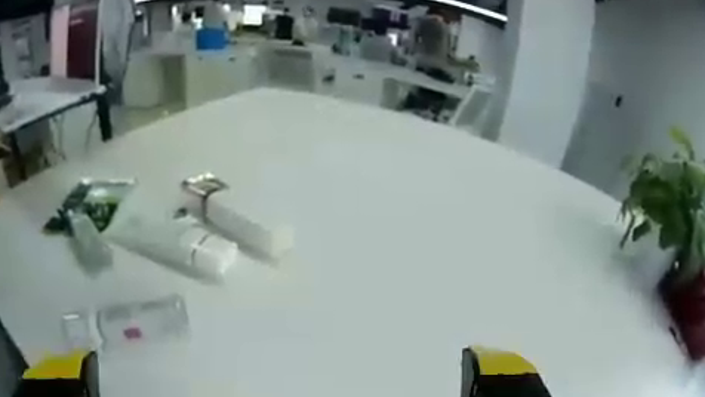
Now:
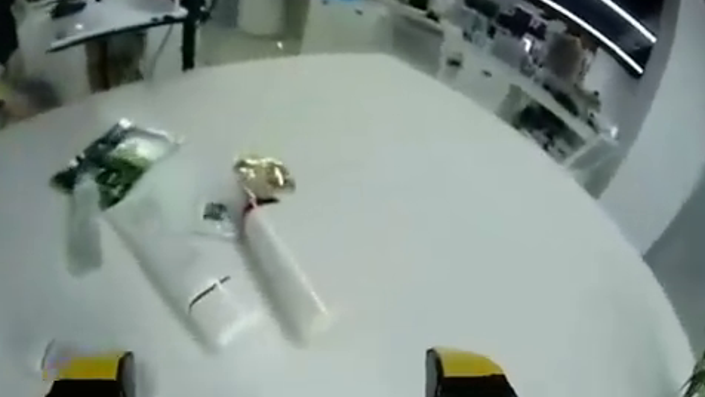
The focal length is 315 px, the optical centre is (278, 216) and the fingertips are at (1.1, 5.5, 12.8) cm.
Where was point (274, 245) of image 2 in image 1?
[231, 212]
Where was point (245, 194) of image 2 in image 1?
[197, 195]
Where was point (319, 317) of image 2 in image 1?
[277, 242]
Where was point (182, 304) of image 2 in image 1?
[185, 261]
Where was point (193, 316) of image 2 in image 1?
[195, 264]
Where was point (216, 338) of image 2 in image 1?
[217, 271]
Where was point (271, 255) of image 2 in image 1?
[231, 219]
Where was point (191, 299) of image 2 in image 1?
[190, 254]
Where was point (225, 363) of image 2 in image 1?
[227, 286]
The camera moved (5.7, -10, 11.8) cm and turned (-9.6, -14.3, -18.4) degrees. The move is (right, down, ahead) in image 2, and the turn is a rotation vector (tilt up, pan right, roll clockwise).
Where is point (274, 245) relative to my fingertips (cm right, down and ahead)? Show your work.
Same point in image 1: (231, 212)
Lens distortion: small
With the camera's turn undone = (231, 212) rotated by (9.6, 14.3, 18.4) degrees = (321, 157)
Parallax in y = 157 - 245 = -88 px
Pixels from centre = 157 - 216 = -59 px
Depth = (focal length × move down - pixels from centre × move ahead) / parallax = (315 × (-10) - (-59) × 11.8) / (-88) = (-3150 - (-696.2)) / (-88) = -2453.8 / (-88) = 27.9 cm
Right of the camera = (x - centre x) × depth / focal length = (274 - 278) × 27.9 / 315 = -0.4 cm
Down from the camera = (y - centre y) × depth / focal length = (245 - 216) × 27.9 / 315 = 2.6 cm
Offset = (right, down, depth) - fingertips = (-0.4, 2.6, 27.9) - (1.1, 5.5, 12.8) = (-1.5, -2.9, 15.1) cm
Between the fingers? no
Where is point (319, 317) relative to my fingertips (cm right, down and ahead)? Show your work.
Same point in image 1: (277, 242)
Lens distortion: small
With the camera's turn undone = (277, 242) rotated by (9.6, 14.3, 18.4) degrees = (356, 201)
Parallax in y = 201 - 317 = -116 px
Pixels from centre = 201 - 216 = -15 px
Depth = (focal length × move down - pixels from centre × move ahead) / parallax = (315 × (-10) - (-15) × 11.8) / (-116) = (-3150 - (-177)) / (-116) = -2973 / (-116) = 25.6 cm
Right of the camera ≈ 3.4 cm
Down from the camera ≈ 8.6 cm
Offset = (right, down, depth) - fingertips = (3.4, 8.6, 25.6) - (1.1, 5.5, 12.8) = (2.3, 3.1, 12.8) cm
Between the fingers? no
